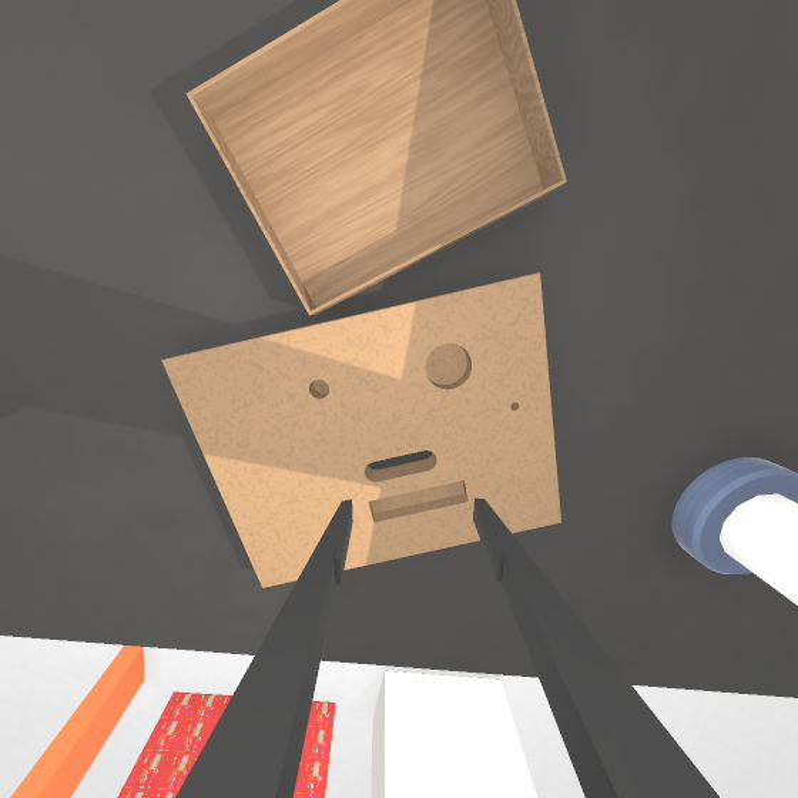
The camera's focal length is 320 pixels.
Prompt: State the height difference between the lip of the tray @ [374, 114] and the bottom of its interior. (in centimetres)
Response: 1.9 cm

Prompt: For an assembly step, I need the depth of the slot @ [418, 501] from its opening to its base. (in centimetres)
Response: 1.0 cm

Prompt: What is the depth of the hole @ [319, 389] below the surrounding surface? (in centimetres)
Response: 1.2 cm

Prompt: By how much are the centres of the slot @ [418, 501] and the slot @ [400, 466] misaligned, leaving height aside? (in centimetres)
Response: 2.9 cm

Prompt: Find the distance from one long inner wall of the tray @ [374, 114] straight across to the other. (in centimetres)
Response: 10.3 cm

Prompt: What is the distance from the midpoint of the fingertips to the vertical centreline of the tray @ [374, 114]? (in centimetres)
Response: 17.5 cm

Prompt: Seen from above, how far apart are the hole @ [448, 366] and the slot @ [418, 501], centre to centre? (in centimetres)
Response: 9.2 cm

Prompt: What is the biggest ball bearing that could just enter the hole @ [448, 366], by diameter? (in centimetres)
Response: 2.8 cm

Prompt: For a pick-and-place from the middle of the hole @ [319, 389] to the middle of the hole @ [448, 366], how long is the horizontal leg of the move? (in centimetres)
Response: 7.7 cm

